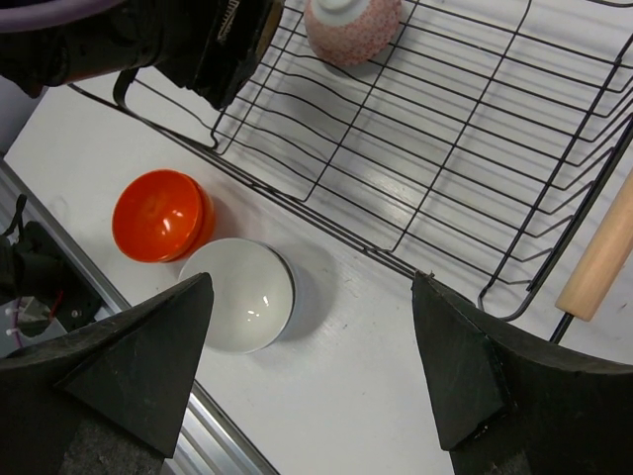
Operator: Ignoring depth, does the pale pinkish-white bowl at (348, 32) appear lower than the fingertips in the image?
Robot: No.
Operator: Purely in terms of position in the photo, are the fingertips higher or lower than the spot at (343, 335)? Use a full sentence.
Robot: The fingertips are higher in the photo.
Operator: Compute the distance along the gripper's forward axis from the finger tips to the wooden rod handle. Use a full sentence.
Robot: The gripper's remaining advance to be level with the wooden rod handle is 1.6 in.
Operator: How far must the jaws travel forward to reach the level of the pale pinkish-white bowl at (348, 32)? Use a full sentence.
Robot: The pale pinkish-white bowl lies ahead of the gripper tips, along the gripper axis, by 14.0 in.
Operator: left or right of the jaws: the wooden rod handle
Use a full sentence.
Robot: Relative to the gripper, the wooden rod handle is on the right.
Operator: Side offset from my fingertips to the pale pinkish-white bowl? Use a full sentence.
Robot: The side-to-side move that centers the gripper on the pale pinkish-white bowl is 1.1 in right.
